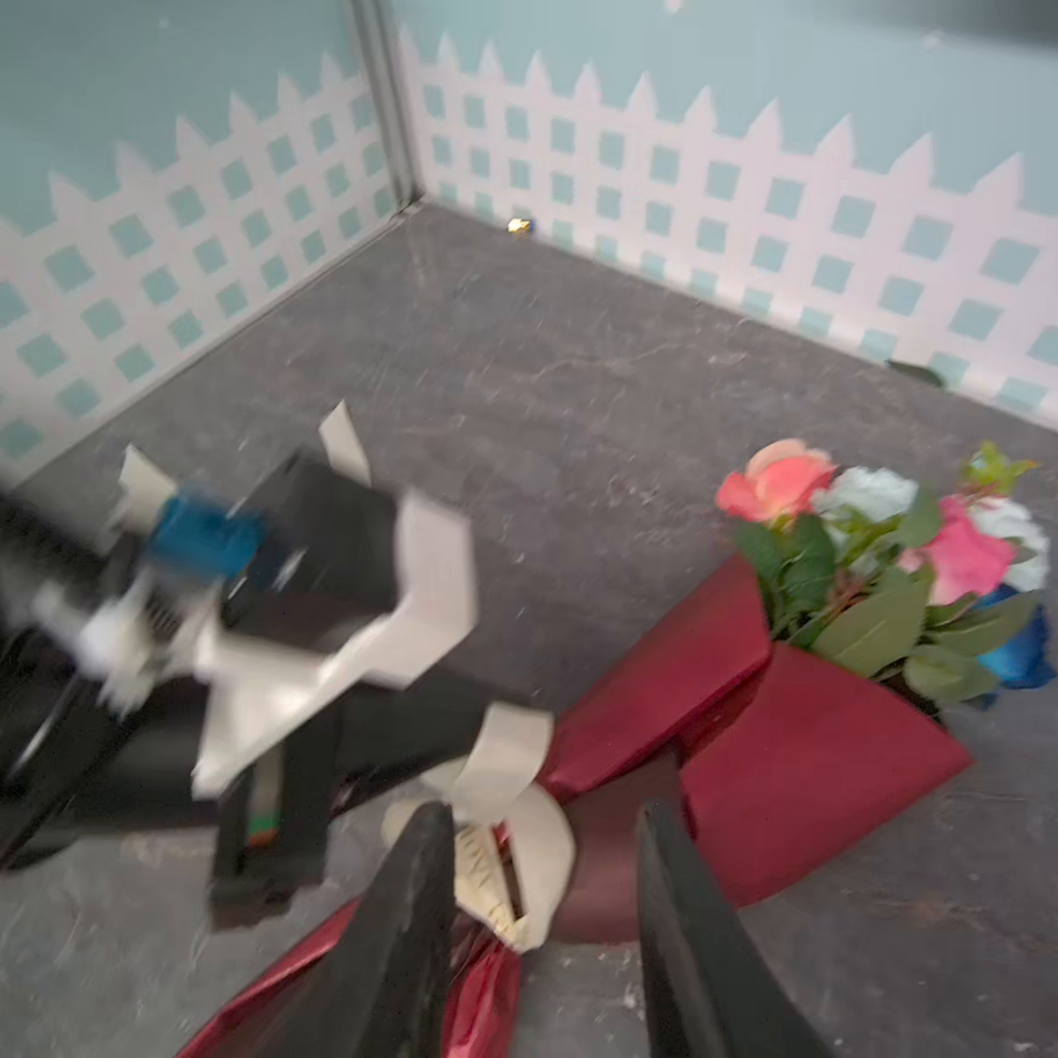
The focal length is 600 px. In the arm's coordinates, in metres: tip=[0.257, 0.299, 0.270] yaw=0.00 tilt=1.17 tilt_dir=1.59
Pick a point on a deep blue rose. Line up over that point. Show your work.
Deep blue rose: pixel (1023, 651)
Where the gripper would land: (569, 976)
Offset right in the image ≈ 0.245 m
Offset up in the image ≈ 0.122 m
Image right, in the arm's axes = (cos(yaw), sin(yaw)) = (cos(0.00), sin(0.00)) = (1.000, 0.000)
Image up, in the arm's axes = (-sin(yaw), cos(yaw)) = (0.000, 1.000)
Move = offset right · image right + offset up · image up = 0.245 · (1.000, 0.000) + 0.122 · (0.000, 1.000) = (0.245, 0.122) m
New position = tip + move = (0.257, 0.299) + (0.245, 0.122) = (0.502, 0.421) m
Length of the move = √(0.245² + 0.122²) = 0.274 m
Lined up before moving (within 0.02 m)? 0.274 ≥ 0.02, so no
